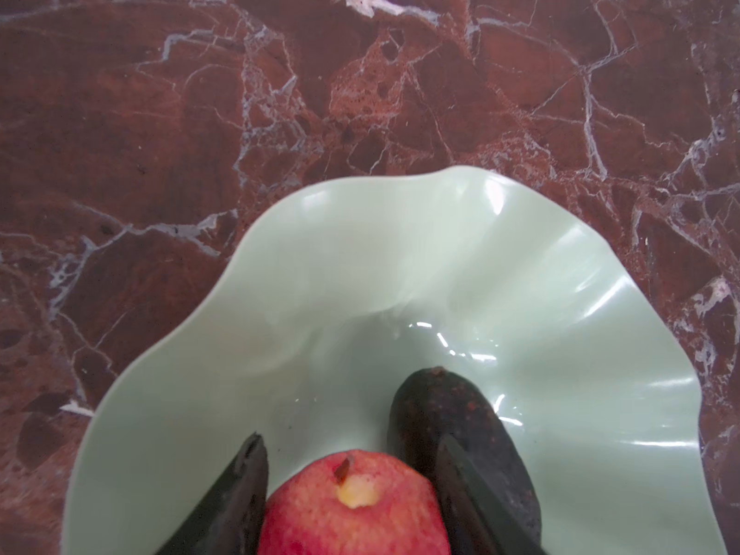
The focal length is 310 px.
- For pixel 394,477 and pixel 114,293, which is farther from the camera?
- Pixel 114,293, it's more distant.
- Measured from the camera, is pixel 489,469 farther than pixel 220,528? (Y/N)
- Y
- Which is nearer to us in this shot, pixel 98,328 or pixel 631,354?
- I'd say pixel 98,328.
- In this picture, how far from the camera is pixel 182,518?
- Somewhere near 3.3in.
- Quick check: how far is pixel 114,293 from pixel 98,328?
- Somewhere around 0.6in.
